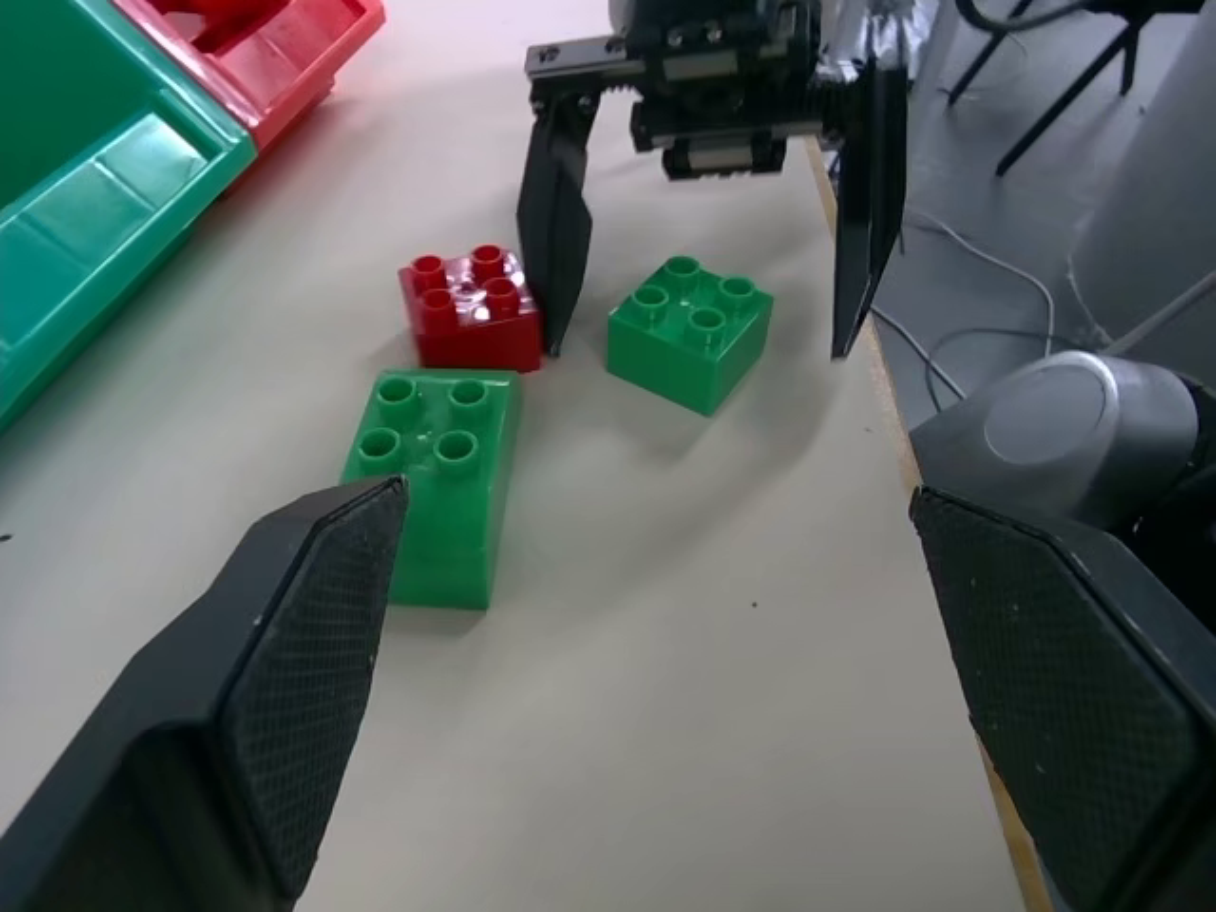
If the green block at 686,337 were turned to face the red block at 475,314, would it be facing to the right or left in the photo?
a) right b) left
b
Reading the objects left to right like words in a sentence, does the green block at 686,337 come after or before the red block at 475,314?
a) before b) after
b
